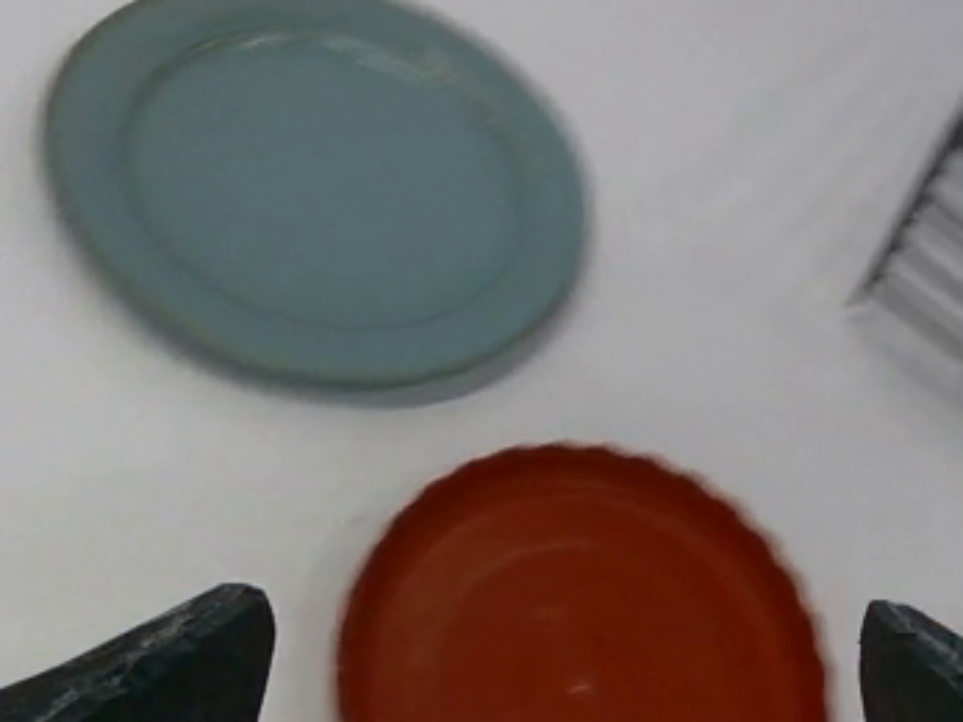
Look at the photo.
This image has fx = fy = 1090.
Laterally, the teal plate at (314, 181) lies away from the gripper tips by 4.5 inches left.
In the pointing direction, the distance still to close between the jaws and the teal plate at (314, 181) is 12.0 inches.
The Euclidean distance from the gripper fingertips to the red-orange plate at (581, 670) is 9.5 inches.
